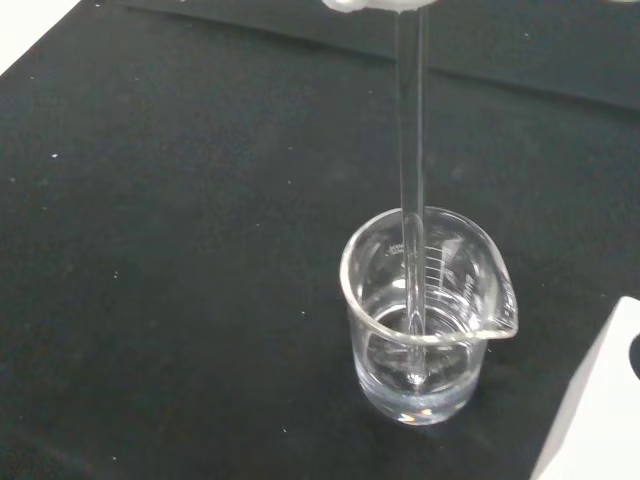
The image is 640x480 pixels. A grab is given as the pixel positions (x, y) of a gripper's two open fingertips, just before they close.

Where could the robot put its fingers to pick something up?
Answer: [[325, 292], [528, 314]]

